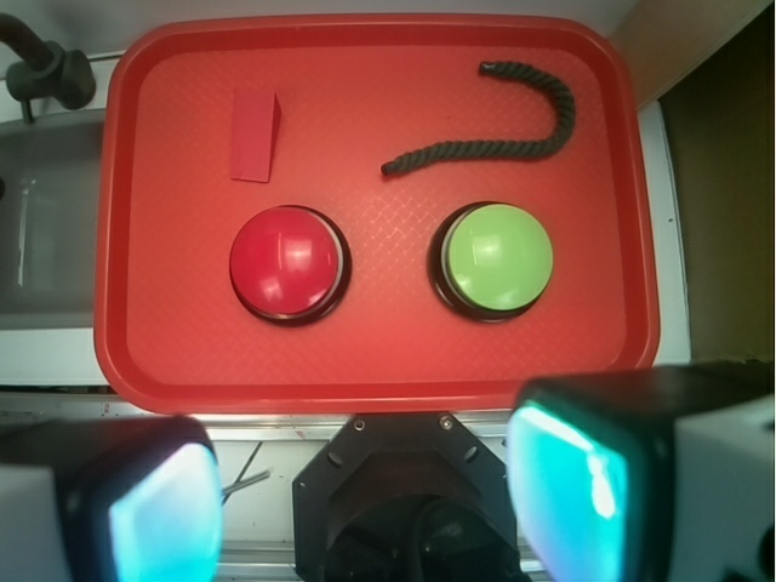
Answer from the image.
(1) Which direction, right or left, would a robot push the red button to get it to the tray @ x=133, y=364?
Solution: left
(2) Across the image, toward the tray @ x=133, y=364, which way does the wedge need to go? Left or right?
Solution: left
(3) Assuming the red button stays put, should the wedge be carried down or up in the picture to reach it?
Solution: down
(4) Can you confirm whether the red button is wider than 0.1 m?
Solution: no
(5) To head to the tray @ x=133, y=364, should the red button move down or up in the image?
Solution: down
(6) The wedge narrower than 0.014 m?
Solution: no
